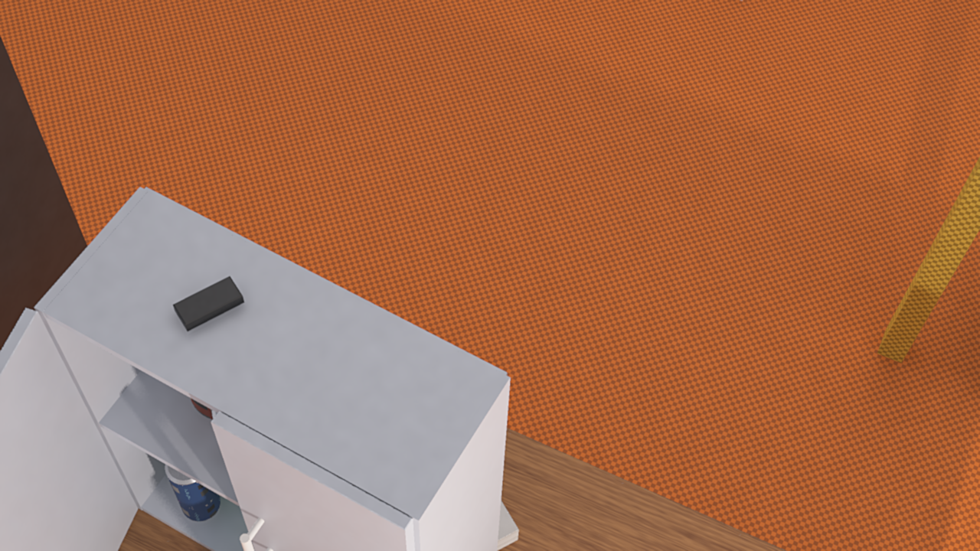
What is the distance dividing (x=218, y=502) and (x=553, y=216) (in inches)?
58.01

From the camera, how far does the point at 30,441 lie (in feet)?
4.892

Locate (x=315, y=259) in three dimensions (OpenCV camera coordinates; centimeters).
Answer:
(-39.5, -3.7, 308.8)

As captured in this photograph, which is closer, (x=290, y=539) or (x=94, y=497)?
(x=290, y=539)

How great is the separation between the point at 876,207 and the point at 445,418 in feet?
6.838

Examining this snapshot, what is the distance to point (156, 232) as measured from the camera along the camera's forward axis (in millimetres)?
1478

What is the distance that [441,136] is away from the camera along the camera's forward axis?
328.0 centimetres

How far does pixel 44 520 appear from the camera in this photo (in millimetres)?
1584

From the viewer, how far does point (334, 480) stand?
133.0 cm

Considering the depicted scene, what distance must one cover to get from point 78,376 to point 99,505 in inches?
10.12

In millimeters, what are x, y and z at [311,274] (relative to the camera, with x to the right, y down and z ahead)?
(-190, -1, 1455)

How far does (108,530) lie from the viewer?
1.791 meters

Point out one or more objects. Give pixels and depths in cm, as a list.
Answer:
- block (208,303): 141.4 cm

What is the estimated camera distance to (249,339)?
1411 millimetres

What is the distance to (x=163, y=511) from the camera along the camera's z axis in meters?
1.868

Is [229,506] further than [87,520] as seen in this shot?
Yes

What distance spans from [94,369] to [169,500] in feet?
1.181
